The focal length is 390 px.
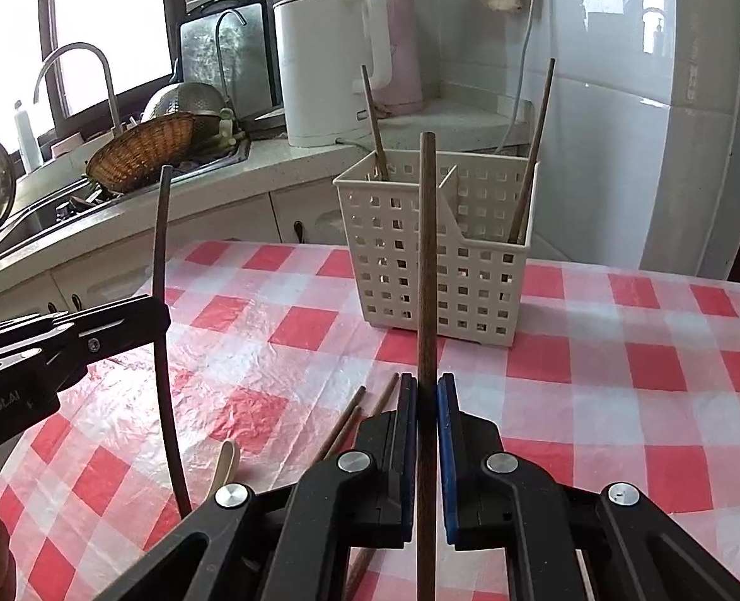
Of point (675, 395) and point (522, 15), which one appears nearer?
point (675, 395)

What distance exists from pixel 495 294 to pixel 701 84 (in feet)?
1.322

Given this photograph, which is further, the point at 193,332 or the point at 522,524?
the point at 193,332

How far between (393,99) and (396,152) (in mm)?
438

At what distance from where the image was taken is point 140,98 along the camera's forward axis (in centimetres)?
93.3

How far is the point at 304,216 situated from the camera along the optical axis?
0.621 meters

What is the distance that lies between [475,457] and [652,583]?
0.169 feet

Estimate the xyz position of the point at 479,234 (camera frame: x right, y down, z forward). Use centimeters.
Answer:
(10.0, -6.1, 34.4)

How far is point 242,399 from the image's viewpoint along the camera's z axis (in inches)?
12.45

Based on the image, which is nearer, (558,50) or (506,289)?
(506,289)

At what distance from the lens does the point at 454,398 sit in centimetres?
10.6

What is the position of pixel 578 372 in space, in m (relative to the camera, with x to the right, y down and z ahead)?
(0.172, 0.061, 0.286)

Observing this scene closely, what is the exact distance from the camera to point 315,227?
25.08 inches

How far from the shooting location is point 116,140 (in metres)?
0.478

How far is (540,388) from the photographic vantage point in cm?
28.2

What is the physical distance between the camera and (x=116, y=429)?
0.298 m

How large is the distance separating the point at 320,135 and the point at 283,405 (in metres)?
0.425
